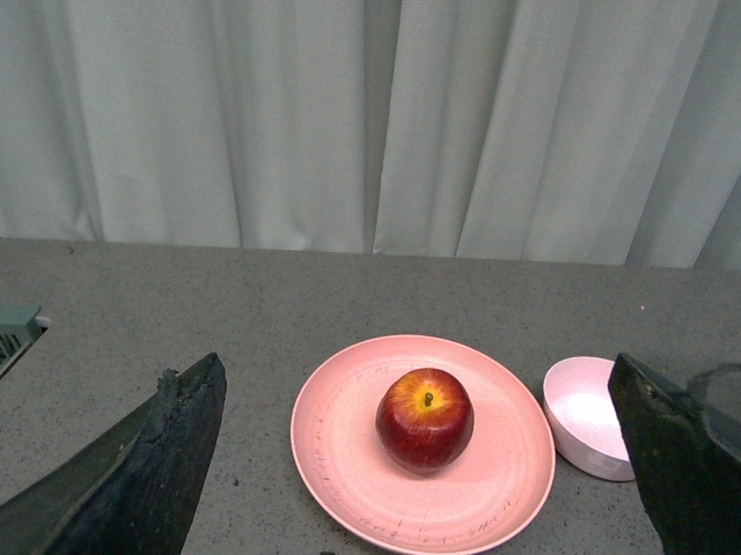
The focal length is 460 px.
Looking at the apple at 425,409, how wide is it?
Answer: Approx. 7.7 centimetres
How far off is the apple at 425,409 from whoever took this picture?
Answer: Approx. 36.3 centimetres
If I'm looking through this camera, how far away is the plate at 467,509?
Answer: Approx. 36.7 centimetres
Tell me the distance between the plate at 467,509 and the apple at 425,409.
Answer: Approx. 8.8 centimetres
